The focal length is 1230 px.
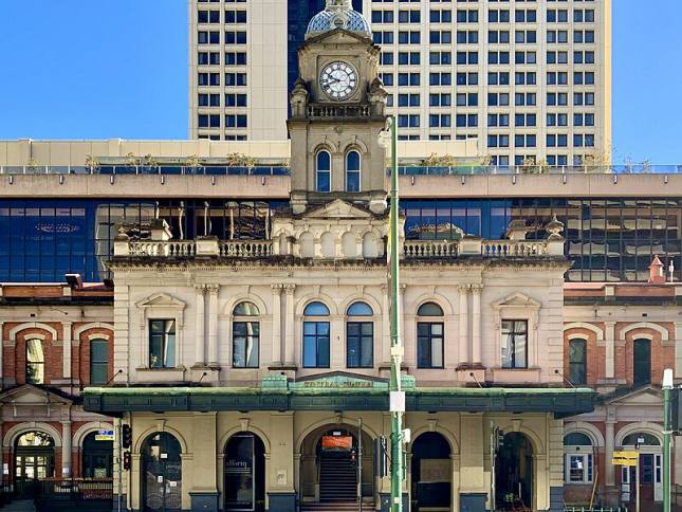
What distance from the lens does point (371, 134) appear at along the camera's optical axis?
5822 cm

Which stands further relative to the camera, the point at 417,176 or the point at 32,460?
the point at 417,176

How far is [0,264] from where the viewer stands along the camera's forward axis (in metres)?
78.9

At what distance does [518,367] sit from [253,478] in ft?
42.9

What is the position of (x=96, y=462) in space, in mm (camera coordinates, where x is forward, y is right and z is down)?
(63469, -12600, 10663)

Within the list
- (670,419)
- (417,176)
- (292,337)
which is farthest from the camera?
(417,176)

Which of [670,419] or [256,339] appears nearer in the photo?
[670,419]

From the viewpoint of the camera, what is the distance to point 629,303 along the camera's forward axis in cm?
6197

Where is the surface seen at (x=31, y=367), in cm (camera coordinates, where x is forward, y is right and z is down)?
(6291, -1584, 570)

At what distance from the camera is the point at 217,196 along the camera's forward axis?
7850 centimetres

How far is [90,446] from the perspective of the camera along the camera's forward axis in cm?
6347

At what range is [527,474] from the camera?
5666 cm

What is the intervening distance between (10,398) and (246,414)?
1429 cm

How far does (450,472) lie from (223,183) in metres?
29.6

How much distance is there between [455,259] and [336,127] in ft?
28.6

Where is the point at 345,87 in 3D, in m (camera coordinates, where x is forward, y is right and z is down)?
(58.66, 0.20, -8.04)

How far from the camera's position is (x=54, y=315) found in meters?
62.9

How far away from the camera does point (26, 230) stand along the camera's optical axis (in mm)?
78750

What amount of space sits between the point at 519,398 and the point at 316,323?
9.79 meters

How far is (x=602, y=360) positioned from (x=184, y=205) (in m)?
30.0

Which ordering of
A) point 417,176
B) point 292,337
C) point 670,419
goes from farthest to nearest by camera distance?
point 417,176
point 292,337
point 670,419

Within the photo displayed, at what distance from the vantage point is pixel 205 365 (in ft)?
182

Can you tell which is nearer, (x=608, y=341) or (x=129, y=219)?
(x=608, y=341)
